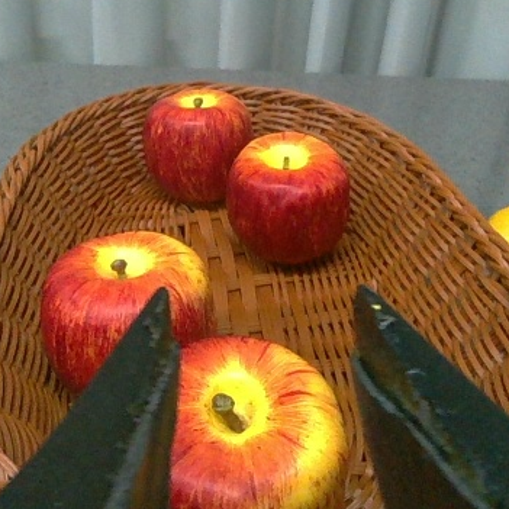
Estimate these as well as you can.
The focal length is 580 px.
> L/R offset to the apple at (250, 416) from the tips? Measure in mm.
7mm to the right
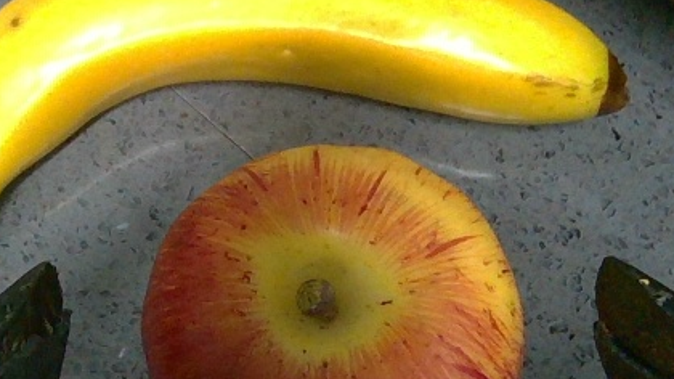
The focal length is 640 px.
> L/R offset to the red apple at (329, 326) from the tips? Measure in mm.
3mm to the right
